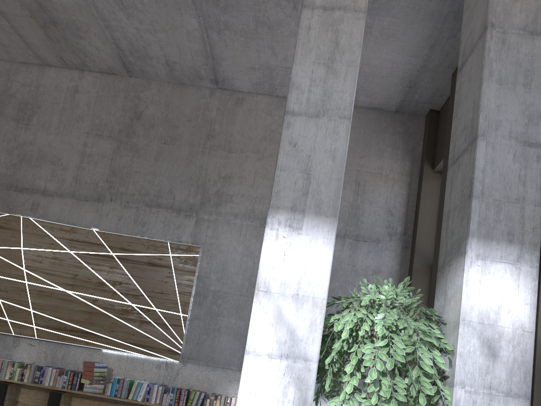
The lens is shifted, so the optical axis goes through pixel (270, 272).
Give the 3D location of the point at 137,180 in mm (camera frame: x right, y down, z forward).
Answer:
(-1819, -1270, 6342)

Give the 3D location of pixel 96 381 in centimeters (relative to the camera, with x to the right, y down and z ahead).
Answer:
(-211, 132, 563)

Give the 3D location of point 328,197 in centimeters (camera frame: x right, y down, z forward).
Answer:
(34, -43, 269)

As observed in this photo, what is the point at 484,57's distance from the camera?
9.23 feet

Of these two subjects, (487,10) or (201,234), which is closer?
(487,10)

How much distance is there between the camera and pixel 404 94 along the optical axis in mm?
5976

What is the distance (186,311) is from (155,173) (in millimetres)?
1959

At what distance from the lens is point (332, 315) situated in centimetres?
275

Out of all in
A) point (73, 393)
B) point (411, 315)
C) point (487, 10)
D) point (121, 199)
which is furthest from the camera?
point (121, 199)

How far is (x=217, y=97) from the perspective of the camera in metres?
6.52

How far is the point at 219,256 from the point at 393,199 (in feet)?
8.05

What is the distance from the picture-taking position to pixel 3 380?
18.5ft

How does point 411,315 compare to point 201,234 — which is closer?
point 411,315

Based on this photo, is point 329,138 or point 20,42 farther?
point 20,42

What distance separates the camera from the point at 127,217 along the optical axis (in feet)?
20.5

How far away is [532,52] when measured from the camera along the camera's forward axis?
2805 millimetres

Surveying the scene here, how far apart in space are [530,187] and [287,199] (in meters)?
1.40

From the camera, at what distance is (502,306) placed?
8.38ft

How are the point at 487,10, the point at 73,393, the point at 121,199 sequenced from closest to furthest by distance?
1. the point at 487,10
2. the point at 73,393
3. the point at 121,199

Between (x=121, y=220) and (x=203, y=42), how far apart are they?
2.48 m

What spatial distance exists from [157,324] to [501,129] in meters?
4.55

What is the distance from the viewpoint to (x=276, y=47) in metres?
5.45

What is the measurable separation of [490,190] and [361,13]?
4.45ft
